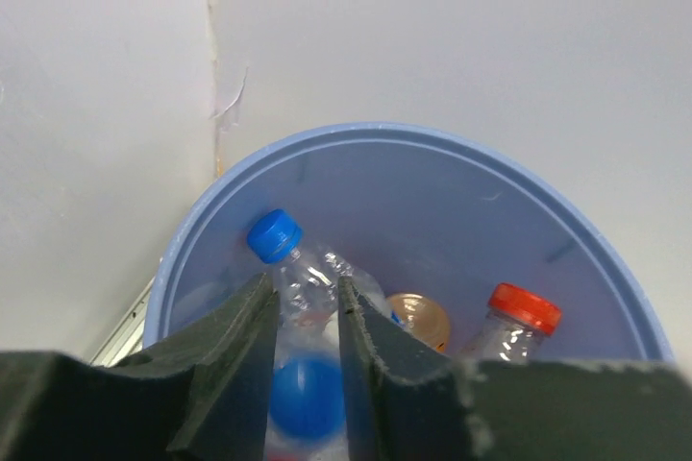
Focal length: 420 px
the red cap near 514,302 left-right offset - right by 123 mm
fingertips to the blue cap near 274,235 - 91 mm
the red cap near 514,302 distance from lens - 251 mm
